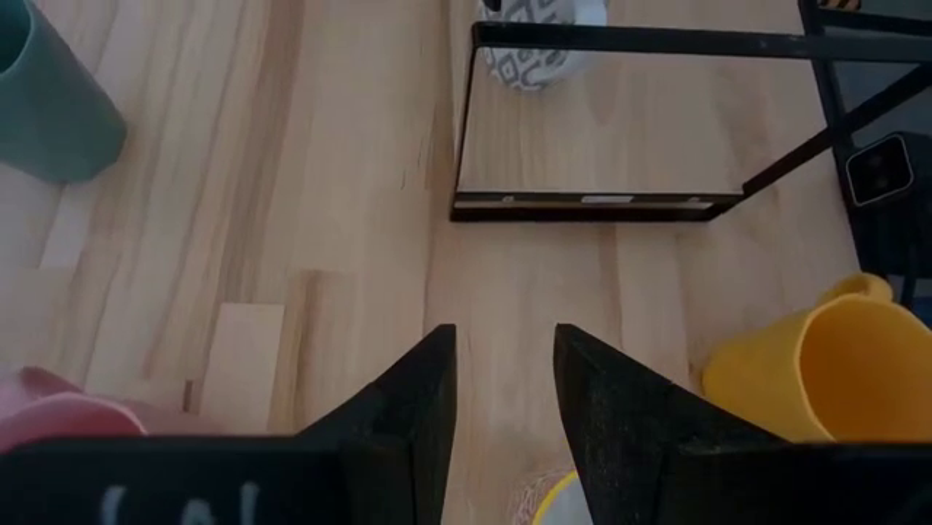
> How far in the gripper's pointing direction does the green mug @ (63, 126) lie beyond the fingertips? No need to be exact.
20cm
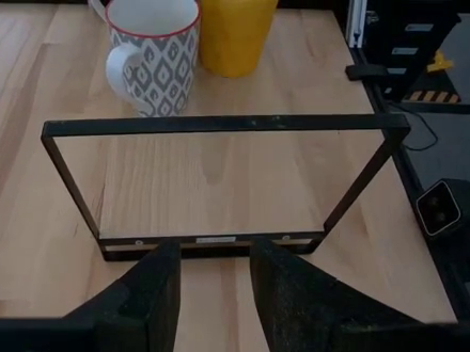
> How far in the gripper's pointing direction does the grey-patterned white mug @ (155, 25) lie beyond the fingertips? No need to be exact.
26cm
